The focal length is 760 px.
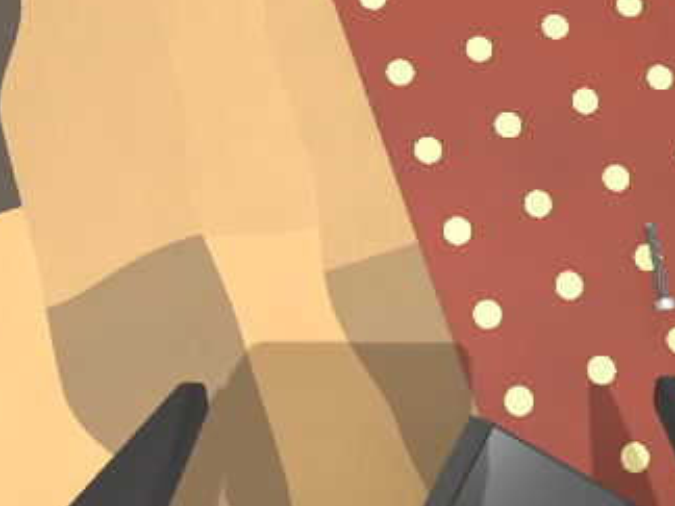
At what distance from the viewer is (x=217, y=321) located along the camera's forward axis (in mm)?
218

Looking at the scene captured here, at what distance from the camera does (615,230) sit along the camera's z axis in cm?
21.7

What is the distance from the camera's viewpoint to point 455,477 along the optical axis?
0.601 ft

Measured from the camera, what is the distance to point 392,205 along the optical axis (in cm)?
22.2

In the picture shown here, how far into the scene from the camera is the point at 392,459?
8.28 inches

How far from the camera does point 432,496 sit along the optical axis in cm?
20.0

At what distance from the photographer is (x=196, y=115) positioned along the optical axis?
0.227 metres

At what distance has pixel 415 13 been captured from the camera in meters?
0.230
